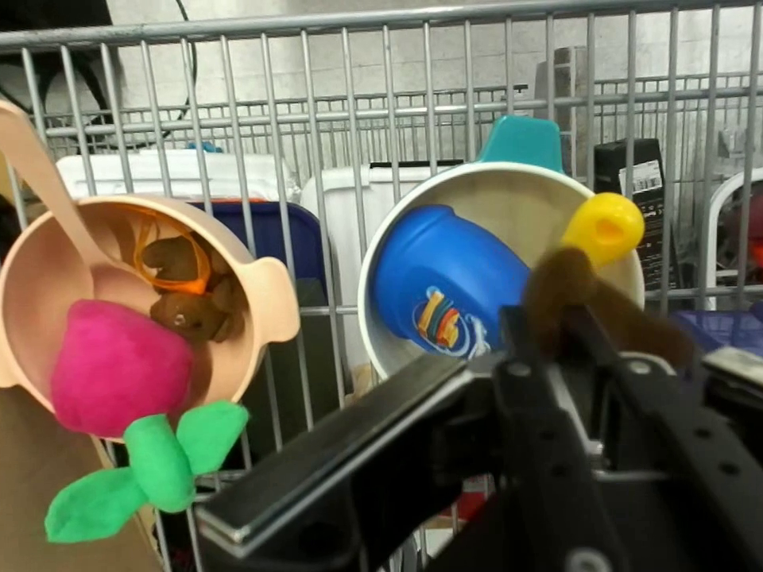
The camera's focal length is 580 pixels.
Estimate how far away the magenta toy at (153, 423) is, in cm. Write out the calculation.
True span ≈ 8.4 cm
Edge pixels: (59, 420), (243, 427)
Span in the image = sqrt((243 - 59)^2 + (427 - 420)^2) = 184 px
Depth = focal length * true span / span in the image = 580 * 8.4 / 184 = 26.5 cm
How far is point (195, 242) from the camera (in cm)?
27.3
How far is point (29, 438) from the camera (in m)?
0.29
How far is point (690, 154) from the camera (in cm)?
87.7
